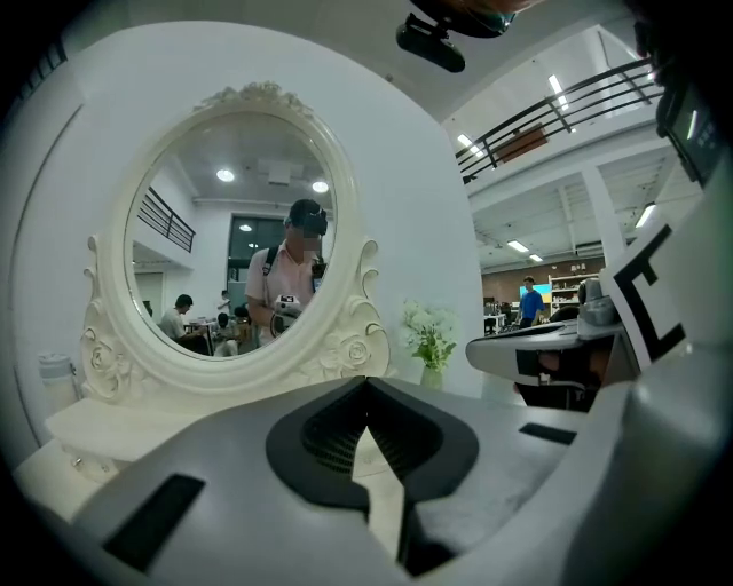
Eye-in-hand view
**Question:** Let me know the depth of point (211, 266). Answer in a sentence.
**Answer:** Looking through the camera, point (211, 266) is about 25.7 centimeters away.

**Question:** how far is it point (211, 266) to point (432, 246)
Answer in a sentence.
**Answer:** Point (211, 266) and point (432, 246) are 56.9 centimeters apart.

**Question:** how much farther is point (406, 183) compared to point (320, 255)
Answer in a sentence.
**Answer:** Point (406, 183) sits deeper in the scene than point (320, 255), by 16.1 centimeters.

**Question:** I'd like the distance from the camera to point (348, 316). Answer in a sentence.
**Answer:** The camera is separated from point (348, 316) by 32.7 centimeters.

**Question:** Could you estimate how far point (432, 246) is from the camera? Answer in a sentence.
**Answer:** Point (432, 246) lies at roughly 51.4 centimeters from the camera.

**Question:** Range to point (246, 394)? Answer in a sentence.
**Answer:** Measured from the camera, point (246, 394) is 23.3 centimeters away.

